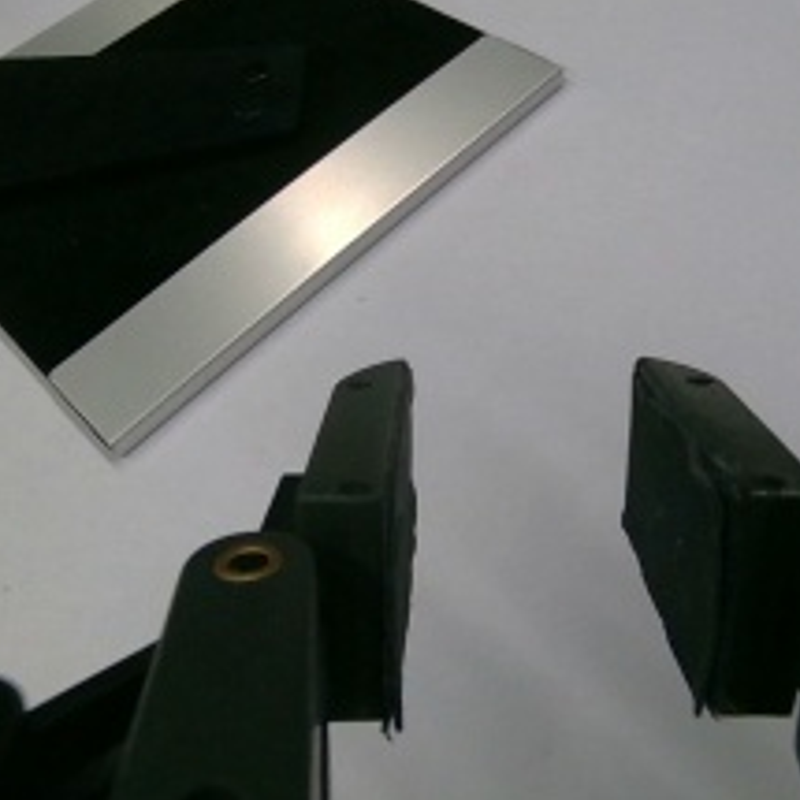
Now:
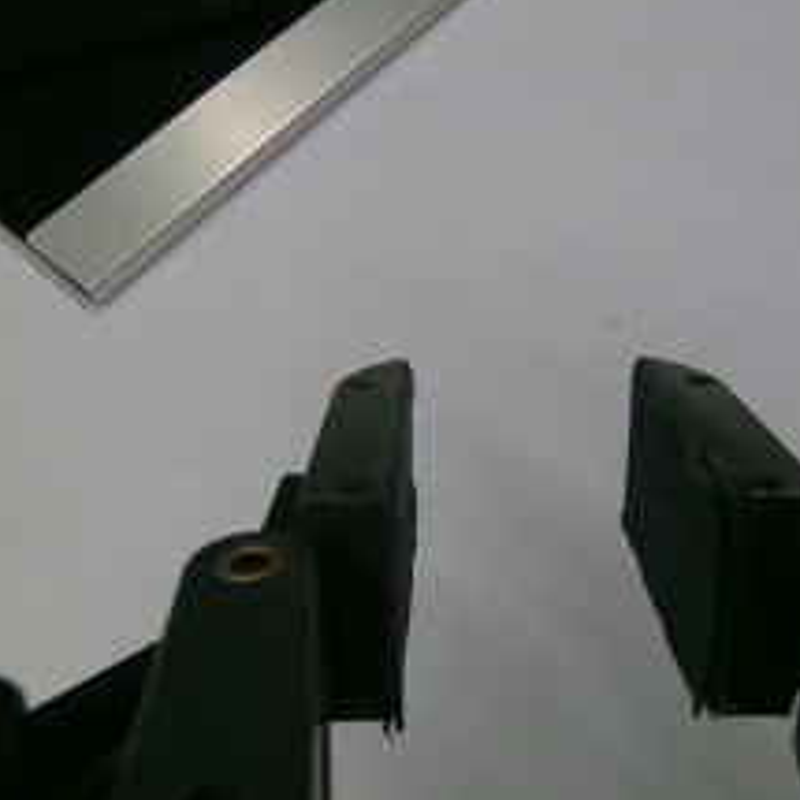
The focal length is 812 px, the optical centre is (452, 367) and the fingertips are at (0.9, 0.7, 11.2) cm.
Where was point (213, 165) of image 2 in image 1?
[248, 306]
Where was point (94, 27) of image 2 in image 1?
[134, 138]
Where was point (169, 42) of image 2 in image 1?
[210, 158]
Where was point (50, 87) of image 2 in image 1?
[85, 201]
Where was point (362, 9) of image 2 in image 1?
[414, 130]
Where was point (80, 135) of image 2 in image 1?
[112, 260]
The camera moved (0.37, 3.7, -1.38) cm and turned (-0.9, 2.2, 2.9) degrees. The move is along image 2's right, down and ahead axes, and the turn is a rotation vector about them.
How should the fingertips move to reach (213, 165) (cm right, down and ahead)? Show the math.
Same point in image 1: (248, 306)
Lens distortion: small
Corrected for the turn = (248, 306) rotated by (0.9, -2.2, -2.9) degrees = (211, 304)
Shift in y = 304 − 165 = 139 px
Pixels from centre = 304 − 367 = -63 px
Depth = (focal length × move down − pixels from centre × move ahead) ÷ shift = (812 × 3.7 − (-63) × (-1.38)) ÷ 139 = (3004.4 − 86.94) ÷ 139 = 2917.46 ÷ 139 = 21.0 cm
Right of the camera = (x − centre x) × depth ÷ focal length = (213 − 452) × 21.0 ÷ 812 = -6.2 cm
Down from the camera = (y − centre y) × depth ÷ focal length = (165 − 367) × 21.0 ÷ 812 = -5.2 cm
Offset = (right, down, depth) − fingertips = (-6.2, -5.2, 21.0) − (0.9, 0.7, 11.2) = (-7.1, -5.9, 9.8) cm
Is that point where the fingertips would close? no
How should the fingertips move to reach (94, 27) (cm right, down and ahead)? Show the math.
Same point in image 1: (134, 138)
Lens distortion: small
Corrected for the turn = (134, 138) rotated by (0.9, -2.2, -2.9) degrees = (84, 138)
Shift in y = 138 − 27 = 111 px
Pixels from centre = 138 − 367 = -229 px
Depth = (focal length × move down − pixels from centre × move ahead) ÷ shift = (812 × 3.7 − (-229) × (-1.38)) ÷ 111 = (3004.4 − 316.02) ÷ 111 = 2688.38 ÷ 111 = 24.2 cm
Right of the camera = (x − centre x) × depth ÷ focal length = (94 − 452) × 24.2 ÷ 812 = -10.7 cm
Down from the camera = (y − centre y) × depth ÷ focal length = (27 − 367) × 24.2 ÷ 812 = -10.1 cm
Offset = (right, down, depth) − fingertips = (-10.7, -10.1, 24.2) − (0.9, 0.7, 11.2) = (-11.6, -10.8, 13.0) cm
Is that point where the fingertips would close? no
